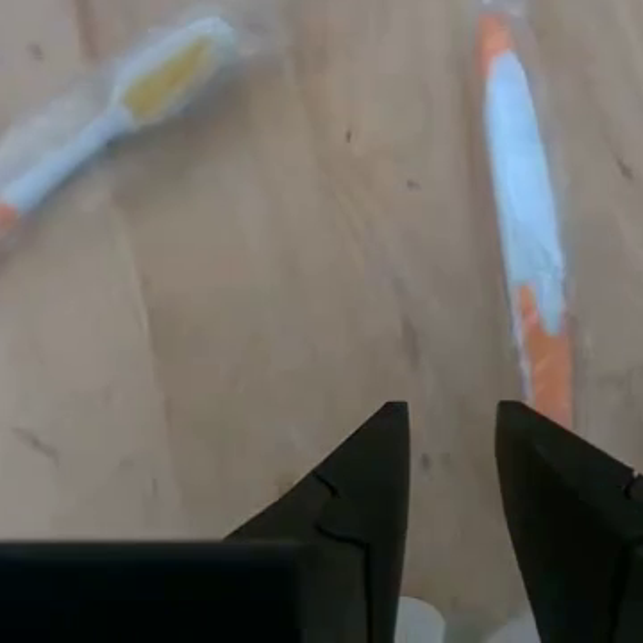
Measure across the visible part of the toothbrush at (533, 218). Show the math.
Real size: about 1.3 cm
Edges: (499, 223), (556, 215)
Size in the image = sqrt((556 - 499)^2 + (223 - 215)^2) = 58 px
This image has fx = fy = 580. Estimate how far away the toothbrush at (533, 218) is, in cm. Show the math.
Distance from the camera = focal length * real size / size in the image = 580 * 1.3 / 58 = 13.0 cm
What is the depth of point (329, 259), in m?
0.138
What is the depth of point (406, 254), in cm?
13.7
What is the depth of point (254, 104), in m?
0.141
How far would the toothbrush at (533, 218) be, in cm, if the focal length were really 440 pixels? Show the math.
Distance from the camera = focal length * real size / size in the image = 440 * 1.3 / 58 = 9.9 cm
